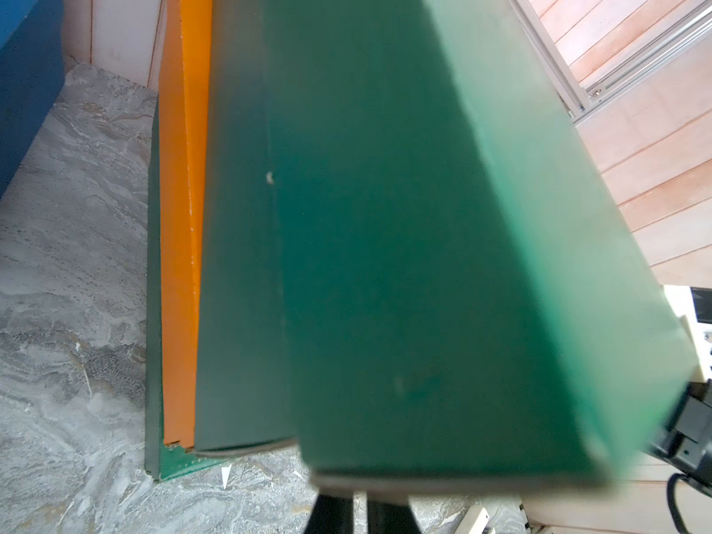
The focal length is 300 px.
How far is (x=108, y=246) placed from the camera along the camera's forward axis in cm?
33.1

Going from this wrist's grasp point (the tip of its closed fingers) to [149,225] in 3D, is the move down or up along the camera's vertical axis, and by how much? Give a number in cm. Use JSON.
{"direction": "up", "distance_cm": 9.6}

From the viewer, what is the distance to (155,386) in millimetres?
246

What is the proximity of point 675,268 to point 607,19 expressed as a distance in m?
0.412

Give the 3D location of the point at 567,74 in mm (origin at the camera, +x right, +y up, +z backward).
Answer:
(373, 318, -526)

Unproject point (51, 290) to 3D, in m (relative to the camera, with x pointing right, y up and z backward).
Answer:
(-0.288, -0.021, -0.288)

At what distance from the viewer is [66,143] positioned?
0.349 meters

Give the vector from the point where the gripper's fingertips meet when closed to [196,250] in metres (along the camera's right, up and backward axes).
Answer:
(-0.079, 0.060, -0.053)

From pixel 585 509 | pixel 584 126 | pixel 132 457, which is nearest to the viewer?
pixel 132 457

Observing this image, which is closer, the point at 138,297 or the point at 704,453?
the point at 704,453

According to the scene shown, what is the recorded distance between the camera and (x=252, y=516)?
12.05 inches

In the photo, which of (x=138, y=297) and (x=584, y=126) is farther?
(x=584, y=126)

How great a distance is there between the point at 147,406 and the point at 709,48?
3.090ft

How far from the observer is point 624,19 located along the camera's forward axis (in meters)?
0.501

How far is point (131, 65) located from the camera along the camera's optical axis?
1.400ft

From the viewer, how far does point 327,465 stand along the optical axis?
6.9cm

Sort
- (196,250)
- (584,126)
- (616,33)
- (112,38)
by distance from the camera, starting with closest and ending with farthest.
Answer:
(196,250), (112,38), (616,33), (584,126)

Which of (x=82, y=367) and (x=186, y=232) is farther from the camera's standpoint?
(x=82, y=367)

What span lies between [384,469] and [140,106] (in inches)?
20.89

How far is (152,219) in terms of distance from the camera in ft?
1.077

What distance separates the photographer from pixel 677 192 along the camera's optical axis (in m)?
0.514

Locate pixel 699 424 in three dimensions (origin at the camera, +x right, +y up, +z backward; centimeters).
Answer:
(25.1, -10.8, -21.1)

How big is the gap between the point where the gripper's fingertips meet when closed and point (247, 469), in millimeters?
297

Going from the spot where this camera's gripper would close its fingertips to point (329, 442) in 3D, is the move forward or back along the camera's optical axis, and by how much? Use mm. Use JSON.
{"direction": "back", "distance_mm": 24}

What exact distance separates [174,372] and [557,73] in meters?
0.683

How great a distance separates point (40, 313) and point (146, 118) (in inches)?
10.61

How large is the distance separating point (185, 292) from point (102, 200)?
0.932 feet
